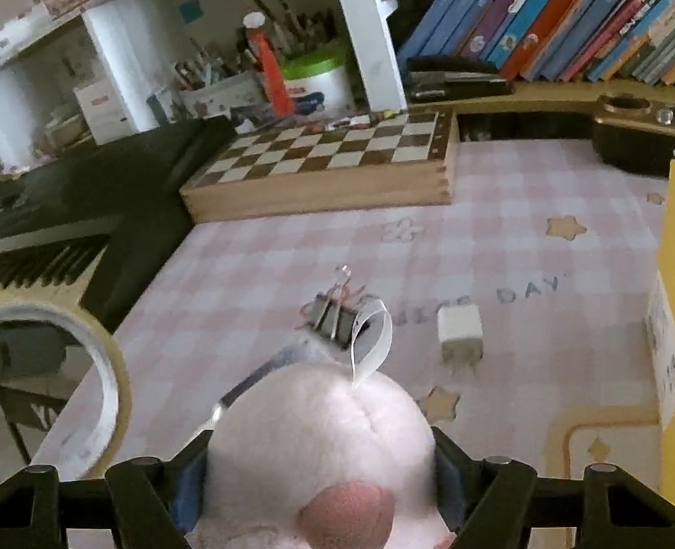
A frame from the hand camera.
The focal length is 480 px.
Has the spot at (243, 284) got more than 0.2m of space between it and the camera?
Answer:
Yes
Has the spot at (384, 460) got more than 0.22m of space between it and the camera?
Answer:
No
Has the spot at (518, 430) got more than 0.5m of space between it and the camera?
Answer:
No
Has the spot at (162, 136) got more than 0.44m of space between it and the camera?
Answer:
Yes
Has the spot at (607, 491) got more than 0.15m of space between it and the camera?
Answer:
No
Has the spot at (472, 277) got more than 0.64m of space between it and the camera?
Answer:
No
